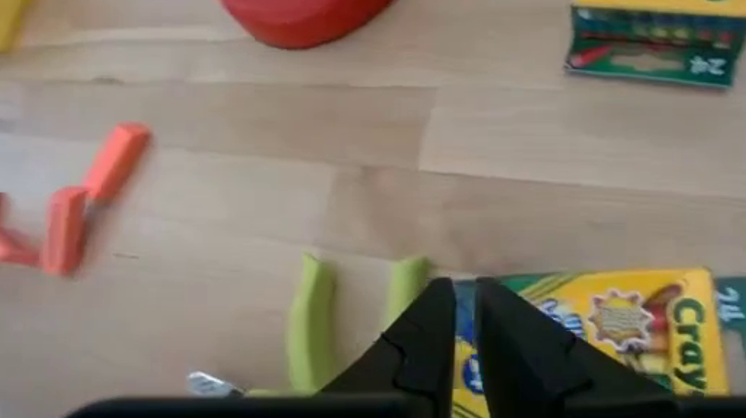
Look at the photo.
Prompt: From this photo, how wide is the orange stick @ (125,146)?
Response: It measures about 24 millimetres.

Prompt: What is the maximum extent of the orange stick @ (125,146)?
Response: I'd put the orange stick @ (125,146) at 58 millimetres.

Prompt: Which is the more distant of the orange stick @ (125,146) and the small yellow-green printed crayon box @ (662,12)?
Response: It would be the orange stick.

